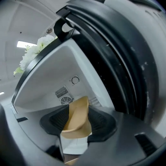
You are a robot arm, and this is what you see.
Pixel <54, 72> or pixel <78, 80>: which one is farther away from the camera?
pixel <78, 80>
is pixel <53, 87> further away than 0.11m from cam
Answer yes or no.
yes
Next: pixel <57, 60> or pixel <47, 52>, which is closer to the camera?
pixel <47, 52>
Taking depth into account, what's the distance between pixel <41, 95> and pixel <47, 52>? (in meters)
0.316m
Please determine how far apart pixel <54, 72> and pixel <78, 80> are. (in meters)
0.166m
